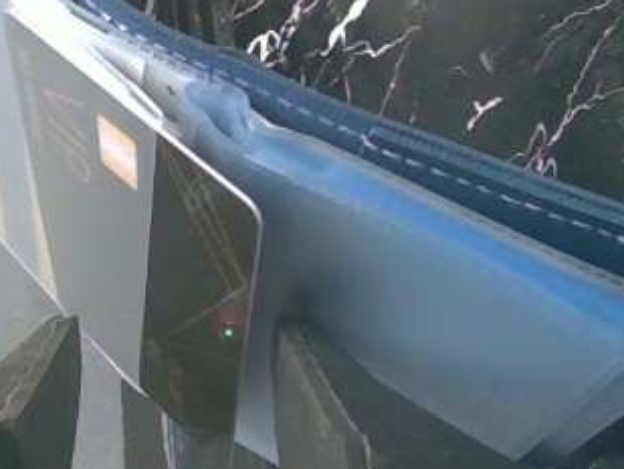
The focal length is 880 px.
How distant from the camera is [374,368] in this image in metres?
0.130

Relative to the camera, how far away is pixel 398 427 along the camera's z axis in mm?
94

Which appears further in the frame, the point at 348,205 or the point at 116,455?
the point at 116,455

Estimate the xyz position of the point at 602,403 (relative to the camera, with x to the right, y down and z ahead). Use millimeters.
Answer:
(35, 21, 113)

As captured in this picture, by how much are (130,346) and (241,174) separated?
54mm

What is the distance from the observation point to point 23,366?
0.362ft

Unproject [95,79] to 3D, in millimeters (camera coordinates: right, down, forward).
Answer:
(-31, -22, 120)

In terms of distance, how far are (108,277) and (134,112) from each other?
42 mm

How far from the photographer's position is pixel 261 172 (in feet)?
0.371

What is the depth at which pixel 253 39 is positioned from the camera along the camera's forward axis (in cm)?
45.7

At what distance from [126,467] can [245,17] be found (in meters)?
0.254

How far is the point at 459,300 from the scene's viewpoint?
114 mm

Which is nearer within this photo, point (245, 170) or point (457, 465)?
point (457, 465)

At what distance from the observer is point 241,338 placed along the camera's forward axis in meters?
0.133

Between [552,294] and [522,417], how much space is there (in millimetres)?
20

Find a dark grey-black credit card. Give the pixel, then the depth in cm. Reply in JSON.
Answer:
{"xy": [188, 259], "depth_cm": 12.9}

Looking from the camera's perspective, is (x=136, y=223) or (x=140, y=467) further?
(x=140, y=467)

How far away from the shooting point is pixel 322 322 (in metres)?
0.130
